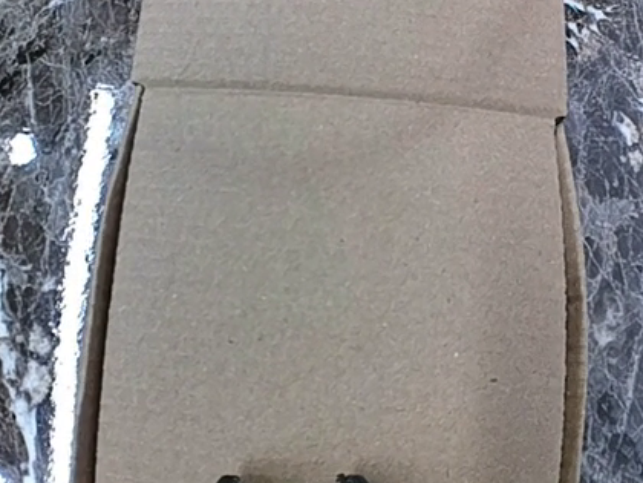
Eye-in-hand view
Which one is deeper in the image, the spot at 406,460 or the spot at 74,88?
the spot at 74,88
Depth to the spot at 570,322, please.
111 millimetres
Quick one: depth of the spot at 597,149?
200 millimetres
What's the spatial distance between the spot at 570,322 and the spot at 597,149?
122 millimetres
